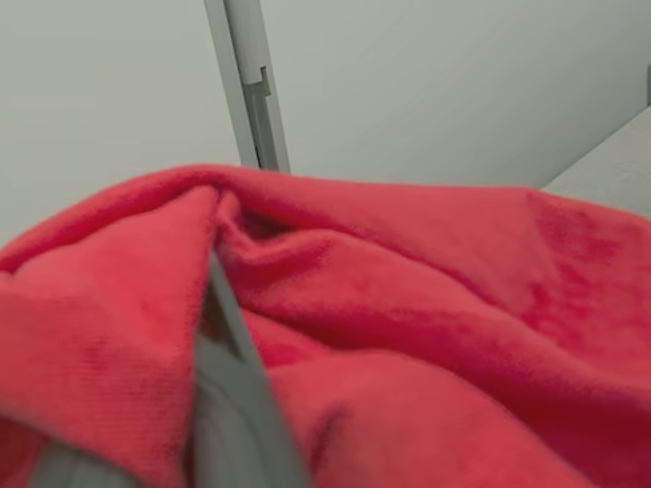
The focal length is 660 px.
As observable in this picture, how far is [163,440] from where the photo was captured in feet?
0.212

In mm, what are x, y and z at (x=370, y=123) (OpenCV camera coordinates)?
(60, -164, 910)

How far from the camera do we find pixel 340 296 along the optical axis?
9.2 cm

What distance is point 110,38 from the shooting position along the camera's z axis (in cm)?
59.3

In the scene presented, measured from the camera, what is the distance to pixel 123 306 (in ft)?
0.235

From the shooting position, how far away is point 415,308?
9.1cm

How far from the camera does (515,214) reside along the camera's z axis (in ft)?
0.423

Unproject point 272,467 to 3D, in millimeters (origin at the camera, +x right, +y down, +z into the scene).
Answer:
(-5, 21, 62)

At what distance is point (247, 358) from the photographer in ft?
0.242

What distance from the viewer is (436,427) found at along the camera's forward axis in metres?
0.072

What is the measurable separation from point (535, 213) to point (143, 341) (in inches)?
3.47

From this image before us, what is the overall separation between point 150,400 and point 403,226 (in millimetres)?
55

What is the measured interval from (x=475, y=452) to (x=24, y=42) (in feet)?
1.876

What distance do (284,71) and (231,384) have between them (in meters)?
0.737

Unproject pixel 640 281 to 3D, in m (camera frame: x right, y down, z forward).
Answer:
(0.053, 0.006, 0.125)

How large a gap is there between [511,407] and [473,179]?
3.465ft

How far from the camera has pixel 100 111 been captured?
600 millimetres
